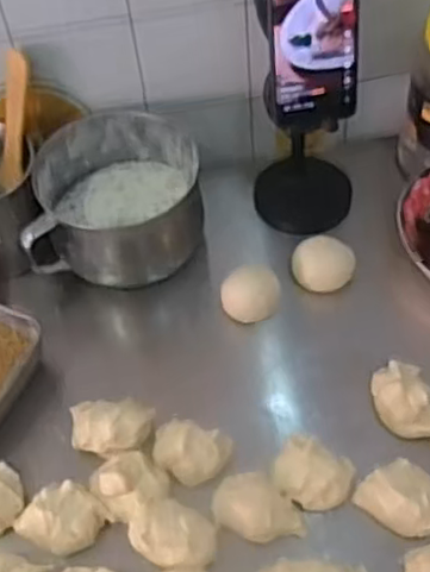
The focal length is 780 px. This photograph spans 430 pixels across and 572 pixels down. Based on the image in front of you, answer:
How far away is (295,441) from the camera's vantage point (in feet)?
1.98

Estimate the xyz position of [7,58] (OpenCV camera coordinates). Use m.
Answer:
(-0.175, -0.191, 0.717)

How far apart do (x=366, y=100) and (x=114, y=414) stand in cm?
44.6

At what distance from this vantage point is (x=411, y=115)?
0.79 metres

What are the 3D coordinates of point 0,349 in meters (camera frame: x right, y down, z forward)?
(-0.183, 0.056, 0.687)

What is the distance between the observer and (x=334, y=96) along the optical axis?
0.72 meters

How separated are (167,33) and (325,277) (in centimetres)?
25.9

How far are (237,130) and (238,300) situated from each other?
20.6 cm

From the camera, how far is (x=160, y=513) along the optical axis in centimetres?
57.2

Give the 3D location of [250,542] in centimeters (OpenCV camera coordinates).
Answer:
(2.7, 19.4, 57.2)

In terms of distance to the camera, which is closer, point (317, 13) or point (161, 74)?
point (317, 13)

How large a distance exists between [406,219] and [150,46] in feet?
0.92

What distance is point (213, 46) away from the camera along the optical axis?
29.74 inches

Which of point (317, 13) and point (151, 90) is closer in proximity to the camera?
point (317, 13)

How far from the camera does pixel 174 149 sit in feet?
2.56

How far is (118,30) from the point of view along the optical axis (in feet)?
2.38

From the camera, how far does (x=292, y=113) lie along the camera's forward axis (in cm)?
72.1

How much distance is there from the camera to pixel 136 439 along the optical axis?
24.73 inches

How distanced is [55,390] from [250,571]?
0.24 meters

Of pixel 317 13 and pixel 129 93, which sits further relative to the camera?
pixel 129 93

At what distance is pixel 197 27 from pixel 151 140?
0.11 metres
